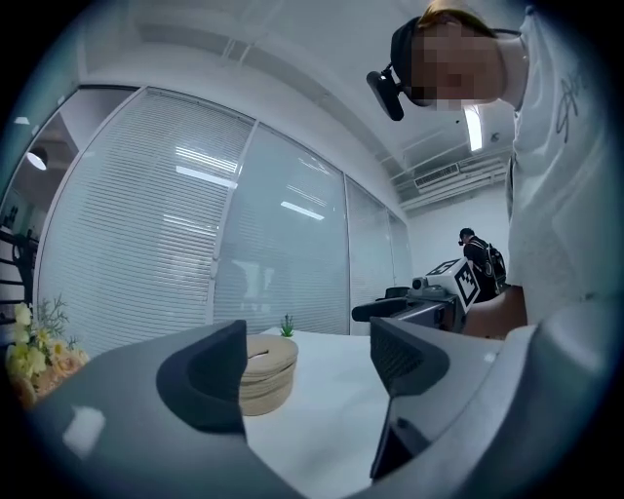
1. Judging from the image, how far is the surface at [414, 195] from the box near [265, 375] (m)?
3.78 m
